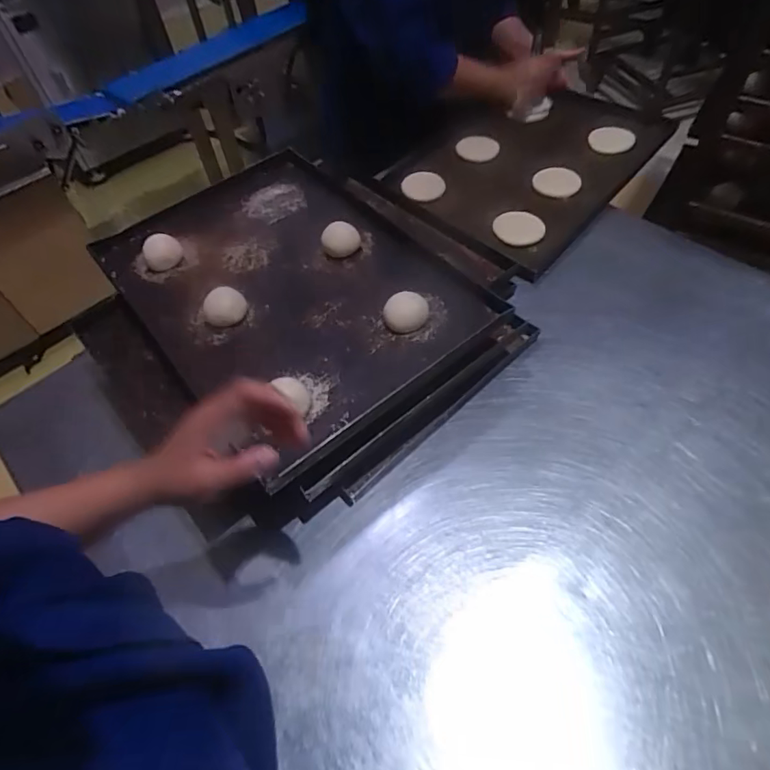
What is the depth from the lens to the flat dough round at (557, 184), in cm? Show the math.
Edges: (531, 182), (581, 182)
Actual size across the view: about 9.8 cm
Size in the image = 581 - 531 = 50 px
Focal length: about 520 px
Distance from the camera = focal length * actual size / size in the image = 520 * 9.8 / 50 = 101.9 cm
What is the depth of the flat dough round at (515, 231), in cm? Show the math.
Edges: (492, 229), (546, 229)
Actual size across the view: about 10.0 cm
Size in the image = 546 - 492 = 54 px
Distance from the camera = focal length * actual size / size in the image = 520 * 10.0 / 54 = 96.3 cm
